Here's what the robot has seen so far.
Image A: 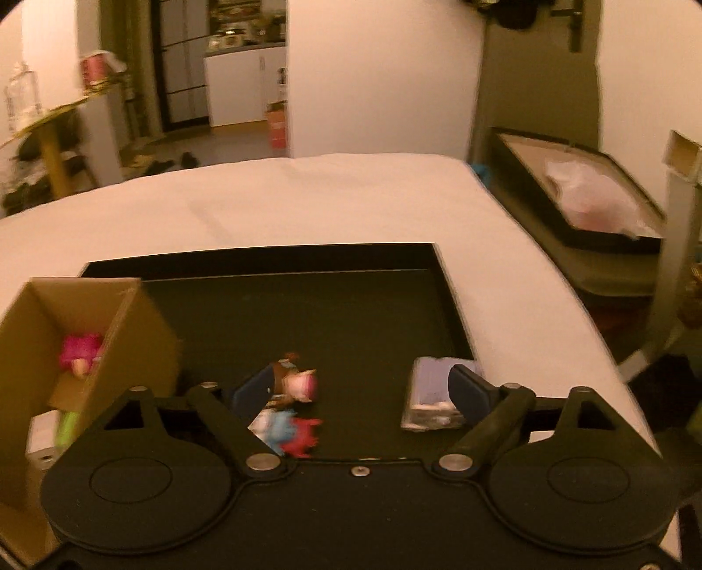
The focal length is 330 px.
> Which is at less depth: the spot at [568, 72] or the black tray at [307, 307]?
The black tray at [307, 307]
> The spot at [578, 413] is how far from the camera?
68 millimeters
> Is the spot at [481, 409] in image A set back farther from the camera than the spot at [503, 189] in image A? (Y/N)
N
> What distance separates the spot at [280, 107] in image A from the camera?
1862 millimeters
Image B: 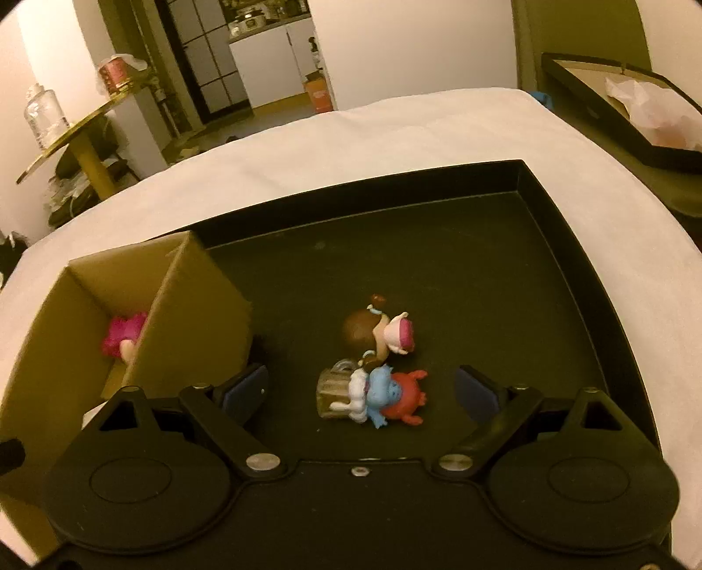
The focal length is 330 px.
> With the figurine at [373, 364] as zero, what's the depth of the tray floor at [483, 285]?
37 millimeters
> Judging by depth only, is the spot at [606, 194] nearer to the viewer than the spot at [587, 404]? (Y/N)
N
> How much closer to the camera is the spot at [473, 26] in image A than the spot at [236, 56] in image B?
845 millimeters
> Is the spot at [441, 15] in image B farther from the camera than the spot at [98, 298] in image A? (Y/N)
Y
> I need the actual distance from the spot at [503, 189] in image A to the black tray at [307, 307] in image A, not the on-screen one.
472 millimeters
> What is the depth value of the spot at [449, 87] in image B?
1259 millimeters
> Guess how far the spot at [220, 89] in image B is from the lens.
2463 millimeters
